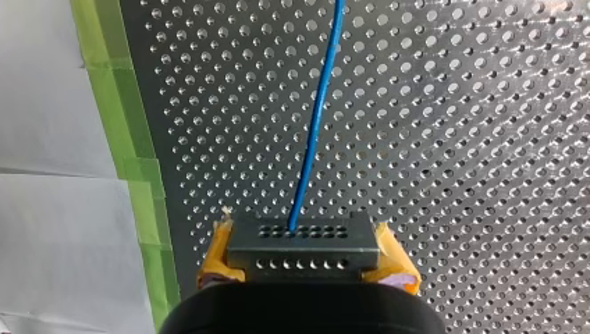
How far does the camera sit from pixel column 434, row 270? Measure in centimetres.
Around 44.4cm.
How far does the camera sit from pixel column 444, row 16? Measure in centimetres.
Around 34.3cm.
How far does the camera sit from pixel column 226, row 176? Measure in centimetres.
Around 44.0cm.
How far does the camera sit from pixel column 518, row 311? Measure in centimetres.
Around 45.0cm.
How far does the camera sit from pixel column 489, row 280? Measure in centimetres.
Around 43.6cm.
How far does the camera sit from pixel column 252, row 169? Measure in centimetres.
Around 42.9cm.
